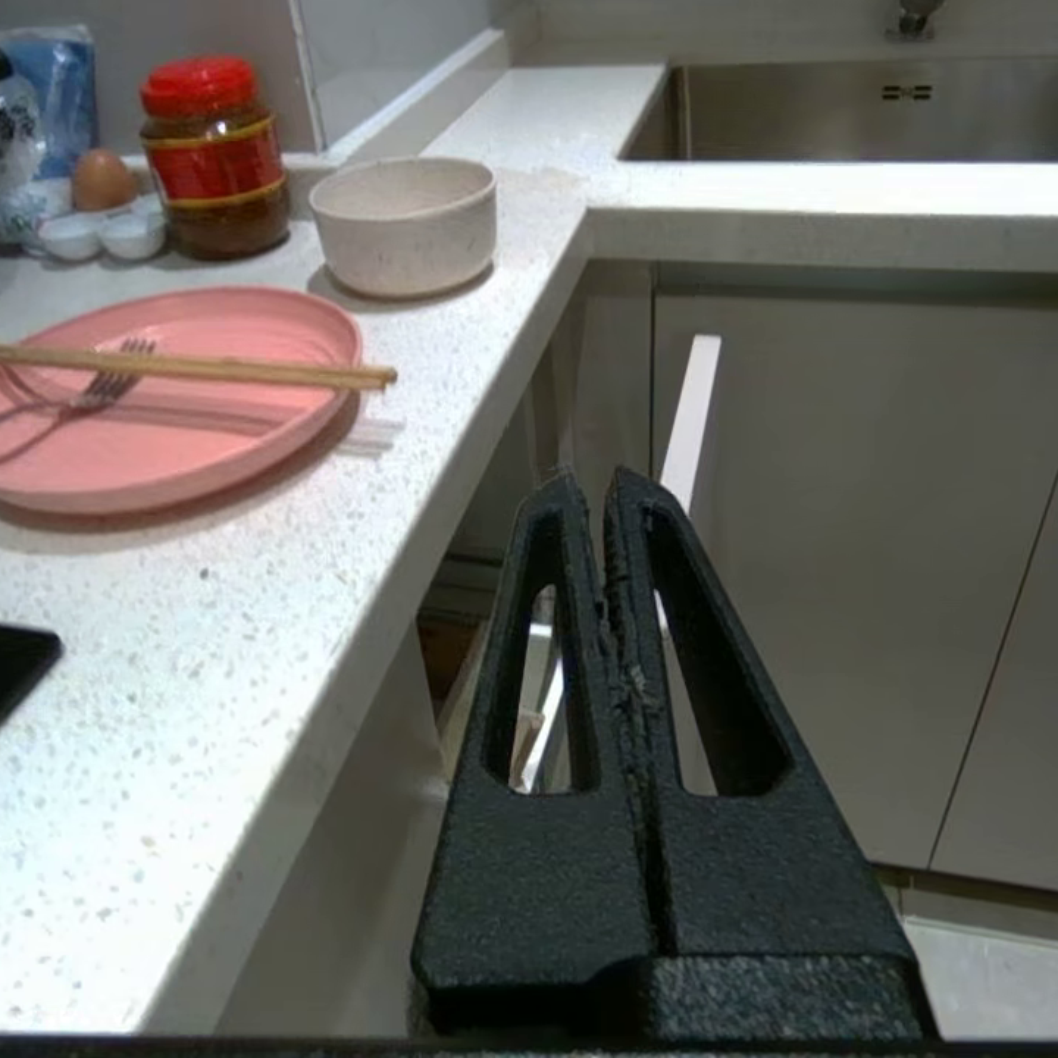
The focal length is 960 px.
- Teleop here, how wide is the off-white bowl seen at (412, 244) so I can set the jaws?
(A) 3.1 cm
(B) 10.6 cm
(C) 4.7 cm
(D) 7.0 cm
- (B) 10.6 cm
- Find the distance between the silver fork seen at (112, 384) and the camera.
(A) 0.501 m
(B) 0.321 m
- (A) 0.501 m
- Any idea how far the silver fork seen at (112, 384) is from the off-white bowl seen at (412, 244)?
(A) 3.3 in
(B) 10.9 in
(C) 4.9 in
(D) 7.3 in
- (D) 7.3 in
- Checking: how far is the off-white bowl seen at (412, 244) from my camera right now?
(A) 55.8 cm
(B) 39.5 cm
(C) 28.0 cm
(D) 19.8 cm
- (A) 55.8 cm
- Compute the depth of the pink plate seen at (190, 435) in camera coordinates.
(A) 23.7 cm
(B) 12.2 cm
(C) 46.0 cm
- (C) 46.0 cm
